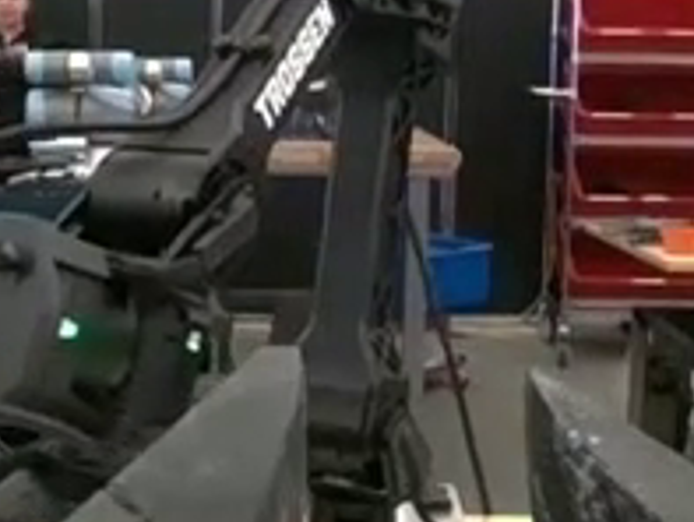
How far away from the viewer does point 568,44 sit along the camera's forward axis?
4.47 metres

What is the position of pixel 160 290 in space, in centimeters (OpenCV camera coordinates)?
(-7.9, 1.2, 47.7)

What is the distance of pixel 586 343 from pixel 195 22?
2.02 metres

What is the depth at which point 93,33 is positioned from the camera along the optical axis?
4.60m

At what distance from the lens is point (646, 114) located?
171.35 inches

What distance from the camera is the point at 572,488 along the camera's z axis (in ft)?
0.30

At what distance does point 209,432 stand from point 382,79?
611mm

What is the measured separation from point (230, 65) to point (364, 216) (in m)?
0.16

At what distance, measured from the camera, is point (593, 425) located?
88 millimetres

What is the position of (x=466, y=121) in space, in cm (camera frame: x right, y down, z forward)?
(47.0, -56.0, 455.8)

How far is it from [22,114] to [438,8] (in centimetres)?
227.4

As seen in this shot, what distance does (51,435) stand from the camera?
430 millimetres

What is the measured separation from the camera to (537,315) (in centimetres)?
464.3

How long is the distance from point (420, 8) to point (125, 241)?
288 millimetres

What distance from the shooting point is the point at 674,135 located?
4267mm

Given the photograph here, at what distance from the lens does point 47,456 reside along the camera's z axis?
434 millimetres

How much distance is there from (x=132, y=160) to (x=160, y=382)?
0.335 feet

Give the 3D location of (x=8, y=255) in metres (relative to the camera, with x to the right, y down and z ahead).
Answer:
(-0.129, -0.002, 0.428)
